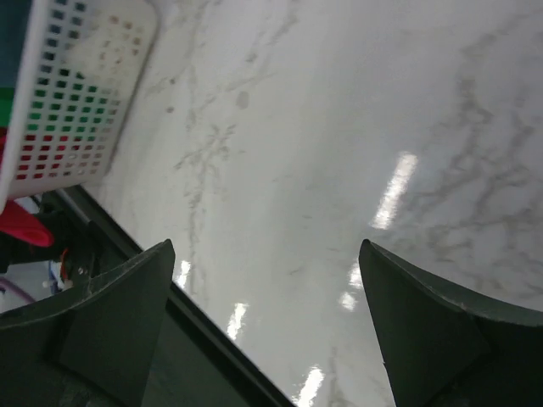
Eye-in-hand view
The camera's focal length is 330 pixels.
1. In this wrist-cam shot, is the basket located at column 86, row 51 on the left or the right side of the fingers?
left
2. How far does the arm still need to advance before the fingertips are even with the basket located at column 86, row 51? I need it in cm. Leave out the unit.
18.9
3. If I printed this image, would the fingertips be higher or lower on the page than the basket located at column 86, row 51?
lower
